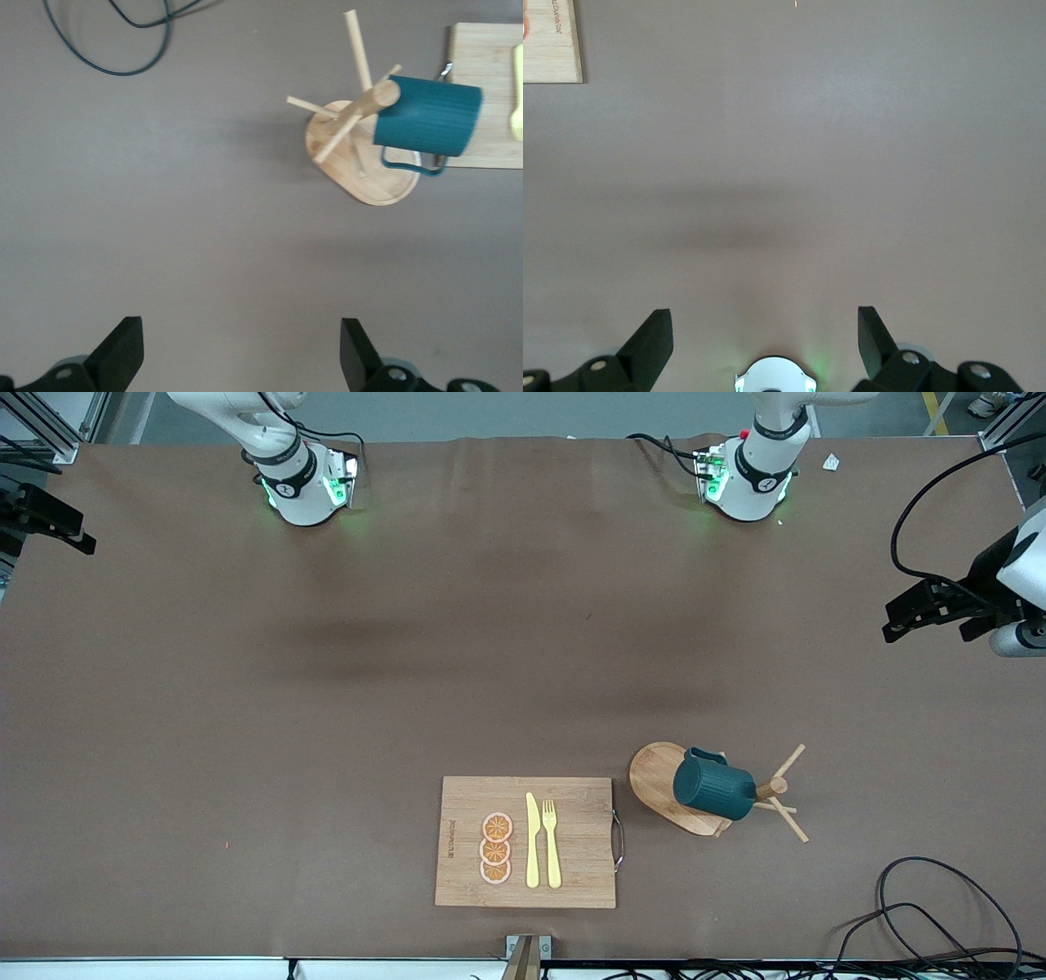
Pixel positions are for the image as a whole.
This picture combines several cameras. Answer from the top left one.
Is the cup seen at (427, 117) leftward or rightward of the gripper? For the cup seen at (427, 117), it's right.
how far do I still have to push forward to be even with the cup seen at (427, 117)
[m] About 0.196 metres along the axis.
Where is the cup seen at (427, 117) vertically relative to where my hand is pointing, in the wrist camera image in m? Just 0.144 metres up.
